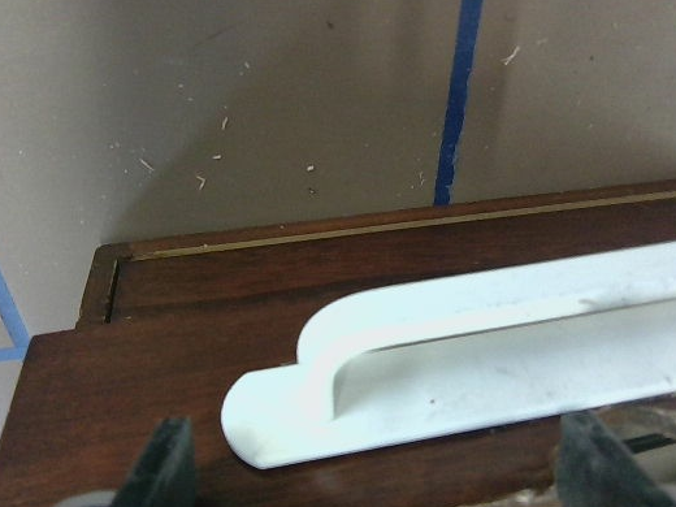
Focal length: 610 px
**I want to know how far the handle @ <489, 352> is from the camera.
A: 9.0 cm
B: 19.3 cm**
B

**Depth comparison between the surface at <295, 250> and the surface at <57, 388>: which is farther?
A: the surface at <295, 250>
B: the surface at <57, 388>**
A

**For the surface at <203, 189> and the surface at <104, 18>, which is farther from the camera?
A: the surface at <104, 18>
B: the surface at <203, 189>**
B

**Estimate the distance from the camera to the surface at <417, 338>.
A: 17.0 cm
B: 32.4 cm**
A

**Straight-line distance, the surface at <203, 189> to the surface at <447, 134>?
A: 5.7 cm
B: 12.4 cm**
B

